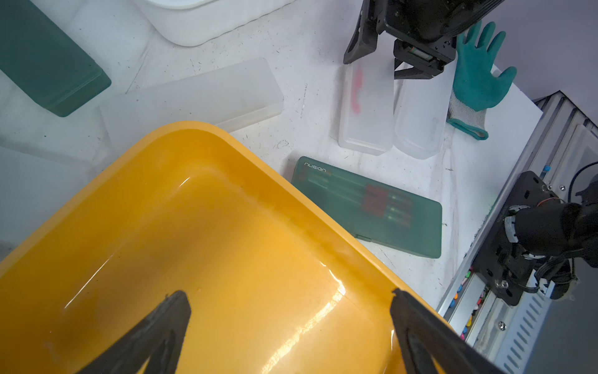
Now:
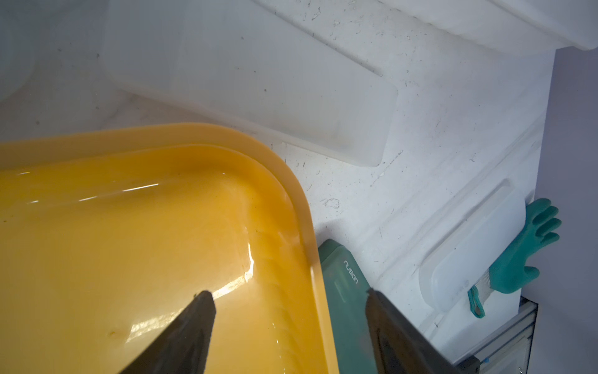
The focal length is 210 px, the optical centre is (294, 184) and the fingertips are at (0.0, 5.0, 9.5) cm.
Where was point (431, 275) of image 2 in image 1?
[398, 137]
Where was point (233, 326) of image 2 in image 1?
[275, 249]
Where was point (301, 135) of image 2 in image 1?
[227, 119]
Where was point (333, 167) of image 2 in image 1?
[266, 125]
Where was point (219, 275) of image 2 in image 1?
[235, 218]
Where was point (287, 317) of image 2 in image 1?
[297, 223]
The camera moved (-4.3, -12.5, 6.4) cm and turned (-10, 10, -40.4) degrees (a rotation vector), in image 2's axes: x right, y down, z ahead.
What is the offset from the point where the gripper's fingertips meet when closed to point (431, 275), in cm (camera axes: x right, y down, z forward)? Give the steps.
Same point in image 1: (398, 137)
Lens distortion: small, but non-square pixels can throw off triangulation
Depth ≈ 25.4 cm
Right of the camera ≈ 16.6 cm
Down from the camera ≈ 10.3 cm
Offset = (right, down, depth) - fingertips = (16.6, 10.3, 25.4) - (0.0, 5.0, 9.5) = (16.6, 5.3, 15.9) cm
Between the fingers? no
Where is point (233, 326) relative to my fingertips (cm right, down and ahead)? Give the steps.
Same point in image 1: (275, 249)
Lens distortion: small
Without the rotation = (275, 249) rotated by (10, -10, 40.4) degrees = (215, 175)
Disparity in y = 175 - 326 = -151 px
Pixels from centre = 175 - 184 = -9 px
Depth = (focal length · move down - pixels from centre · move ahead) / disparity = (210 · (-12.5) - (-9) · 6.4) / (-151) = (-2625 - (-57.6)) / (-151) = -2567.4 / (-151) = 17.0 cm
Right of the camera ≈ -4.9 cm
Down from the camera ≈ 10.8 cm
Offset = (right, down, depth) - fingertips = (-4.9, 10.8, 17.0) - (0.0, 5.0, 9.5) = (-4.9, 5.8, 7.5) cm
Between the fingers? no
